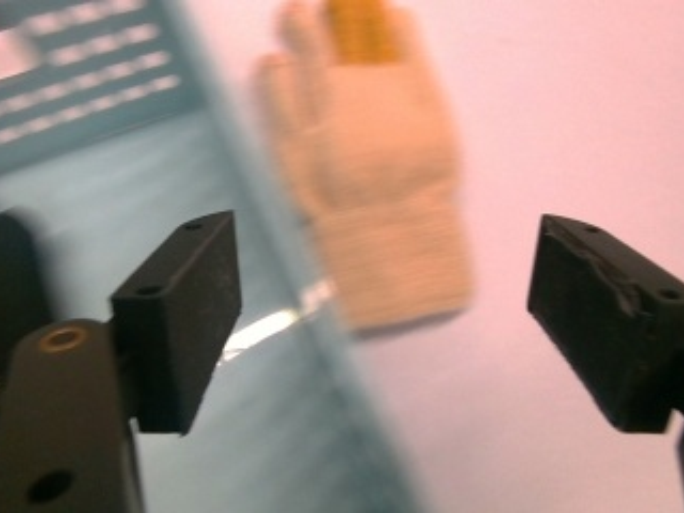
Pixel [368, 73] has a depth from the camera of 23.6 cm.
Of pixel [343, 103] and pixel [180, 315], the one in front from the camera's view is pixel [180, 315].
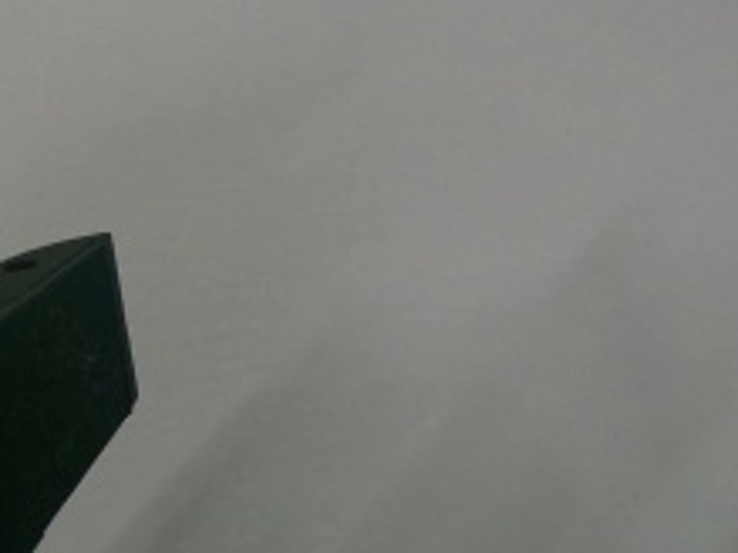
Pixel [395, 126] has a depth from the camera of 16.3 cm.
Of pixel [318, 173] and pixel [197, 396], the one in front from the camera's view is pixel [197, 396].
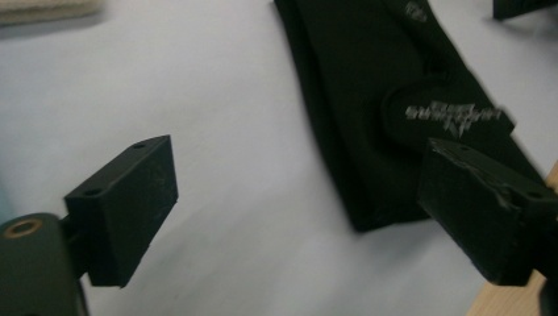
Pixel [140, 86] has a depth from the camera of 15.6 cm.
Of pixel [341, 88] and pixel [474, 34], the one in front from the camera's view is pixel [341, 88].
